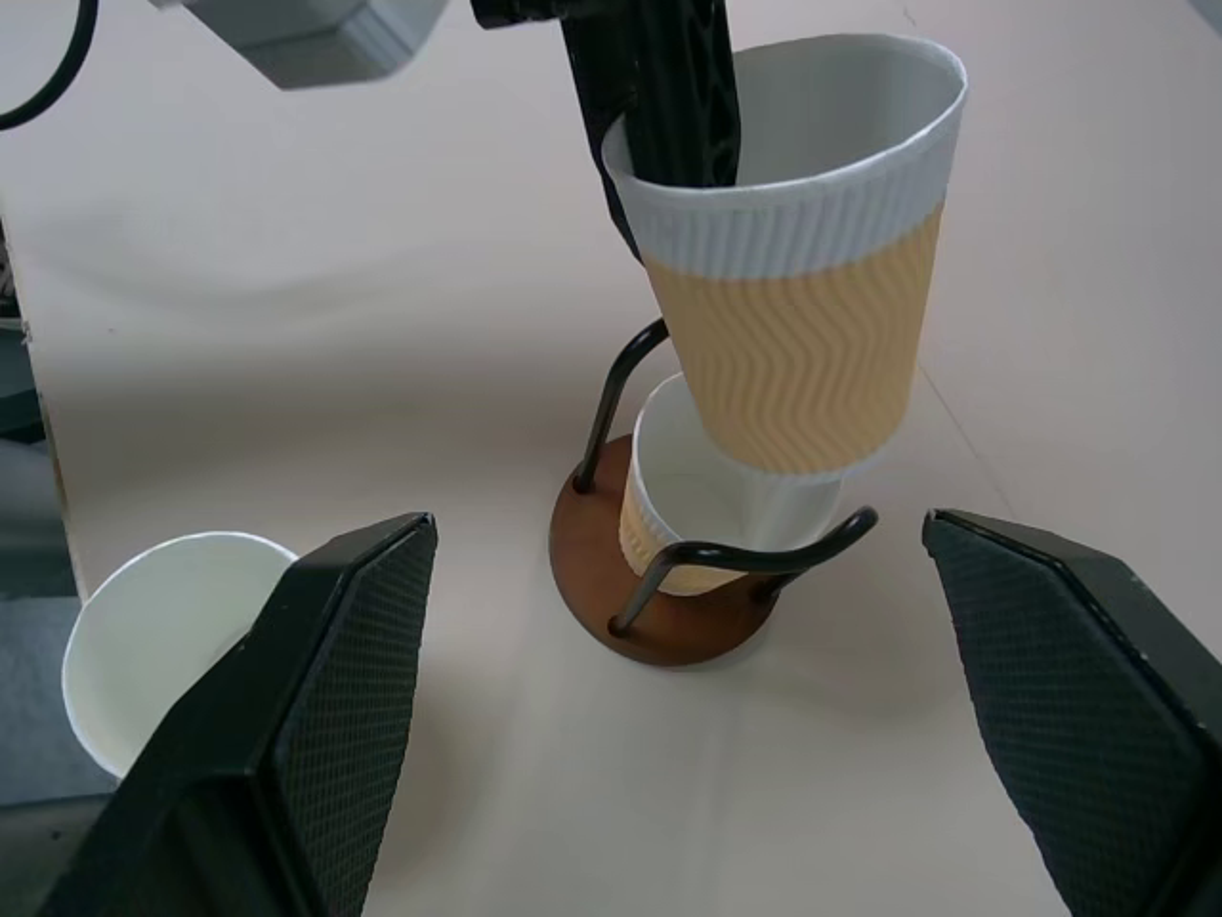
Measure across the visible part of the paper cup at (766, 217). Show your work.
True span: about 10.0 cm
Endpoints: (723, 448), (799, 41)
Apparent span = sqrt((799 - 723)^2 + (448 - 41)^2) = 414 px
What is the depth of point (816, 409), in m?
0.179
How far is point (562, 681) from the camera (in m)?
0.312
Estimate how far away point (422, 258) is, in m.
0.378
